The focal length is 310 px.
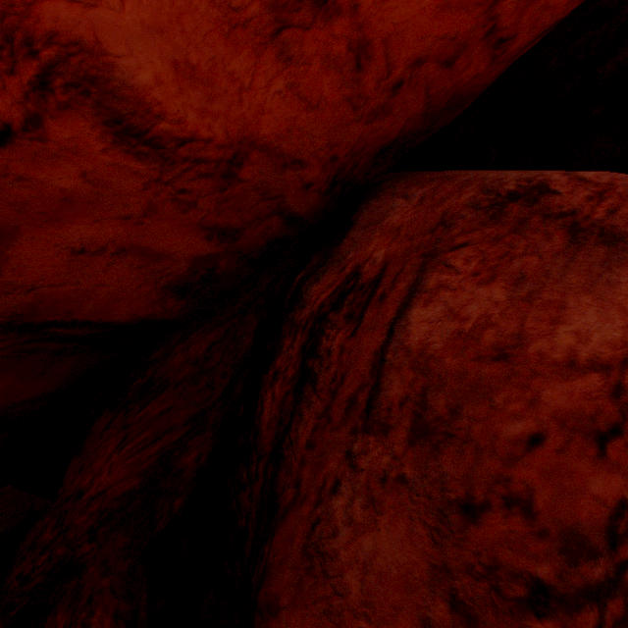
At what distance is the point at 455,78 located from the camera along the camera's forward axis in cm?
269

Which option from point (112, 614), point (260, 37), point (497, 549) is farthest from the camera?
point (112, 614)

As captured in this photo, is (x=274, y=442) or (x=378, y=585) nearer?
(x=378, y=585)

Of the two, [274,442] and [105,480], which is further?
[105,480]

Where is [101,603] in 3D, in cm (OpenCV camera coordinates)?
(-154, 210, 227)

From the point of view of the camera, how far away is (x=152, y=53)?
1607mm

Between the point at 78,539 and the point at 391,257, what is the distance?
3366mm

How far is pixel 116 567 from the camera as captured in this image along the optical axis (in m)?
2.34

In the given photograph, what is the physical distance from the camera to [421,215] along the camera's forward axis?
264 cm

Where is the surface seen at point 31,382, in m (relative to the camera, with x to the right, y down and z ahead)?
(-3.05, 0.74, 3.39)

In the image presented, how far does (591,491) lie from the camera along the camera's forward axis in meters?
1.21

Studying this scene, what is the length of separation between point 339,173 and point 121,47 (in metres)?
1.79

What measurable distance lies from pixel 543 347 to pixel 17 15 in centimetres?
278

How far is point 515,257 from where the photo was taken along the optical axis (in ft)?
6.54

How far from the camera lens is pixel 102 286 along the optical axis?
2.65 m

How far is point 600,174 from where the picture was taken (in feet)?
8.30

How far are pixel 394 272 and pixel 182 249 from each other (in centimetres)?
181

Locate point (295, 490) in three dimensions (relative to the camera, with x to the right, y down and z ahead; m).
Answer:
(-0.10, 0.93, 1.67)

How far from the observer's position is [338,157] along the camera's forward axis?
274 centimetres

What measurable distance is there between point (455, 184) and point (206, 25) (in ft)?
7.24

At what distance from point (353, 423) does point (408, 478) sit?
381mm

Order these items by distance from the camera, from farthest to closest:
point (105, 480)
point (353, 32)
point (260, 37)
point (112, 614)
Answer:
point (105, 480) > point (112, 614) > point (353, 32) > point (260, 37)

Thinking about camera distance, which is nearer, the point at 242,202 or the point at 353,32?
the point at 353,32
